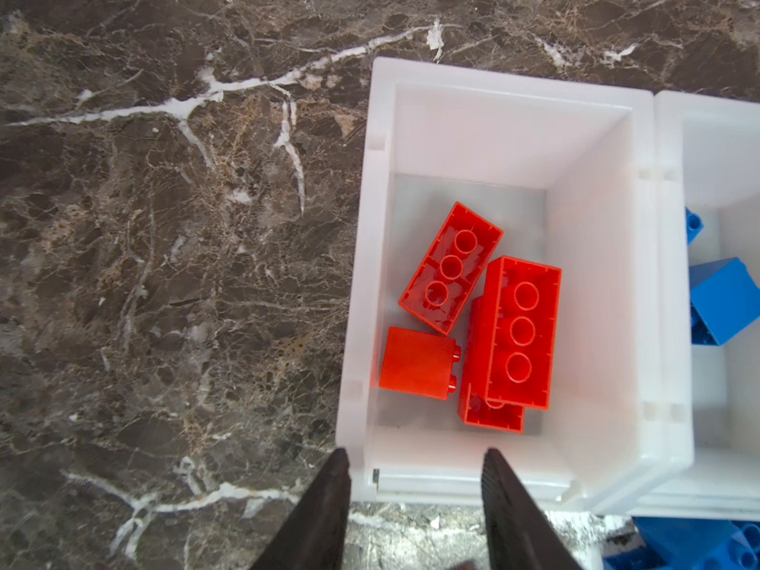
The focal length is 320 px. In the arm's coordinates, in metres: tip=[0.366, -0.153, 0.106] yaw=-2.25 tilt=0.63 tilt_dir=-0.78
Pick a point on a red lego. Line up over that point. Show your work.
Red lego: at (433, 299)
Going straight down, the gripper lands at: (400, 404)
Offset right in the image: about 0.018 m
Offset up in the image: about 0.056 m
Image right, in the arm's axes = (cos(yaw), sin(yaw)) = (cos(-2.25), sin(-2.25)) = (-0.628, -0.778)
Image up, in the arm's axes = (-sin(yaw), cos(yaw)) = (0.778, -0.628)
Move = offset right * image right + offset up * image up = 0.018 * (-0.628, -0.778) + 0.056 * (0.778, -0.628) = (0.032, -0.049) m
Goal = tip + move = (0.366, -0.153) + (0.032, -0.049) = (0.398, -0.202) m
Length of the move = sqrt(0.032^2 + (-0.049)^2) = 0.059 m
Lined up already (within 0.02 m)? 0.059 >= 0.02, so no
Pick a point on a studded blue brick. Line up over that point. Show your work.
Studded blue brick: at (725, 293)
Going straight down, the gripper lands at: (400, 404)
Offset right in the image: about 0.177 m
Offset up in the image: about 0.057 m
Image right, in the arm's axes = (cos(yaw), sin(yaw)) = (cos(-2.25), sin(-2.25)) = (-0.628, -0.778)
Image up, in the arm's axes = (-sin(yaw), cos(yaw)) = (0.778, -0.628)
Move = offset right * image right + offset up * image up = 0.177 * (-0.628, -0.778) + 0.057 * (0.778, -0.628) = (-0.067, -0.174) m
Goal = tip + move = (0.366, -0.153) + (-0.067, -0.174) = (0.299, -0.327) m
Length of the move = sqrt((-0.067)^2 + (-0.174)^2) = 0.186 m
Lined up already (within 0.02 m)? 0.186 >= 0.02, so no
